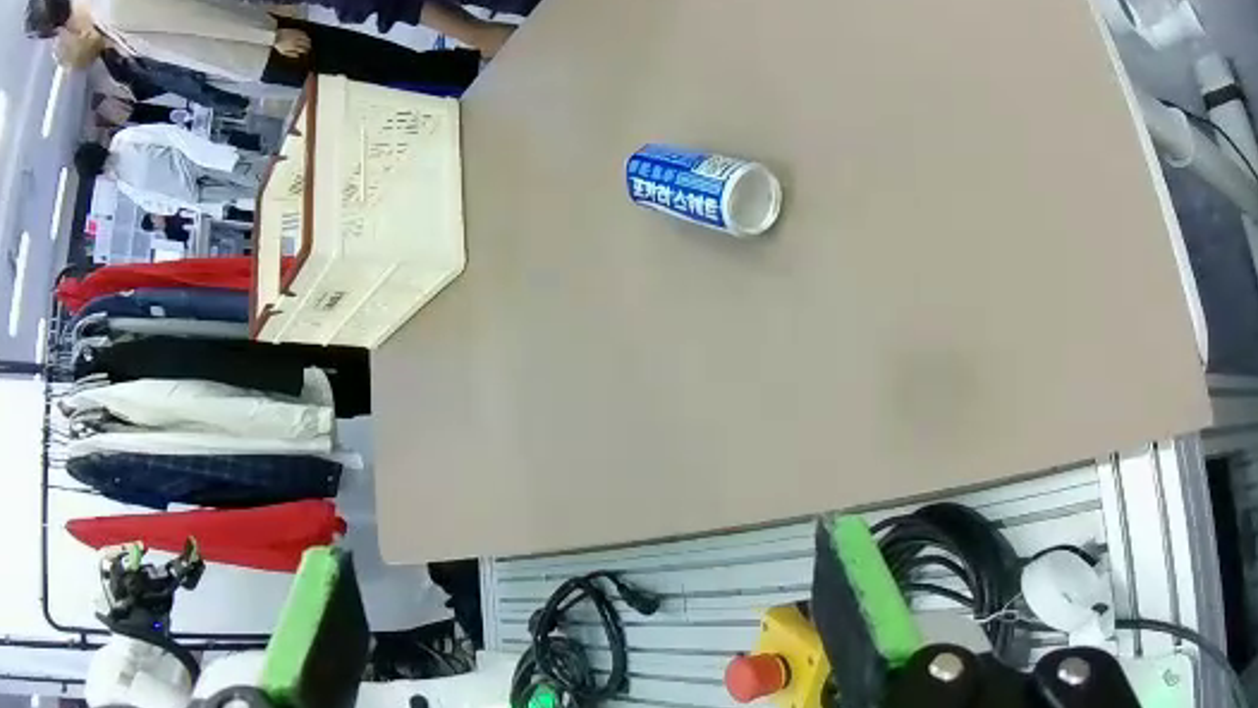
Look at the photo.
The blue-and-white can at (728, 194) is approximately 1.8 inches in width.
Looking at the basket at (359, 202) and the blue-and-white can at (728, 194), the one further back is the basket.
